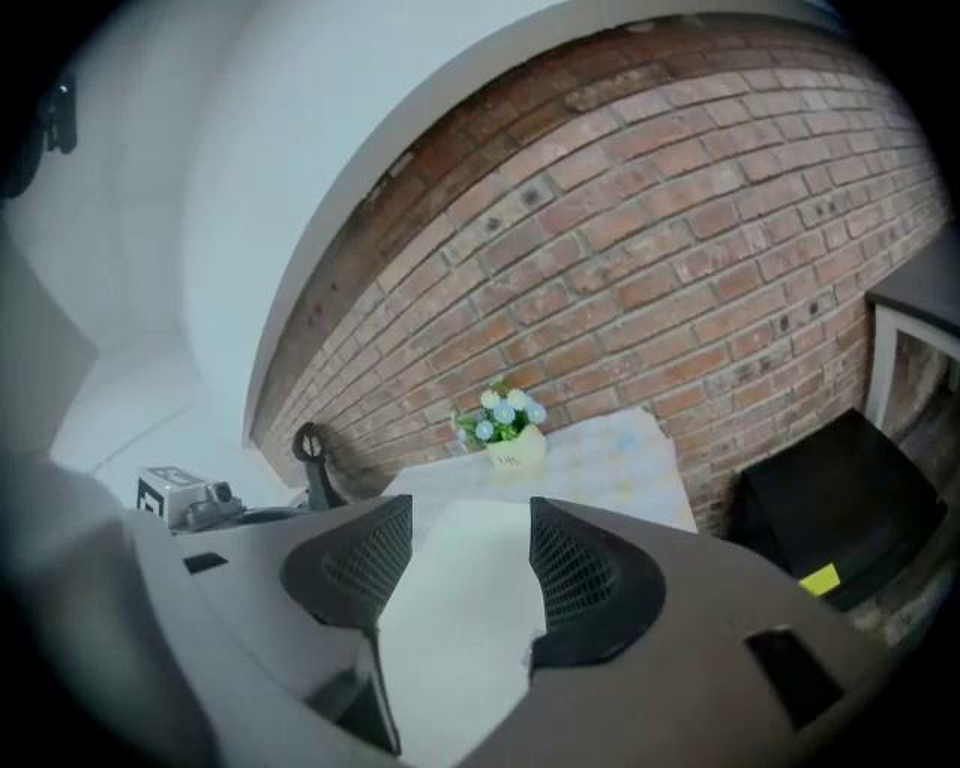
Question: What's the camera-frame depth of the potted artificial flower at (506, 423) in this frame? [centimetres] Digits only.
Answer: 41.0

